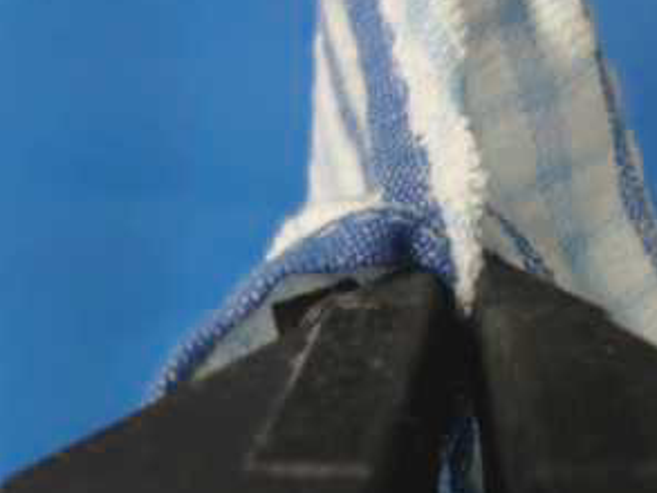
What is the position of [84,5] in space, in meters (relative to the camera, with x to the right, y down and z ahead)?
(-0.097, -0.096, 0.589)

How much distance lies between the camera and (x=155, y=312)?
51.9 cm

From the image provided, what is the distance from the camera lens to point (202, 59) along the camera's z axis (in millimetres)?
581

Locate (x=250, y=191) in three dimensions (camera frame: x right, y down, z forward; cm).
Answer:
(-2.9, -2.1, 55.0)

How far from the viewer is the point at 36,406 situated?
19.54 inches

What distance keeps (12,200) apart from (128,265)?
1.95 inches

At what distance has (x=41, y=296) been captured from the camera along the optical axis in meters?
0.518

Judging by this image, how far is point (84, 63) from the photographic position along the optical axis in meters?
0.574

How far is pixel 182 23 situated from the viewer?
590 millimetres

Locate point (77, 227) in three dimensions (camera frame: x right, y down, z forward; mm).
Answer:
(-90, -7, 535)

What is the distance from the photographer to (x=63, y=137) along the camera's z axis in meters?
0.554

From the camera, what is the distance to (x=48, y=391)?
50.0 centimetres

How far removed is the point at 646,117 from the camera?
0.590 m
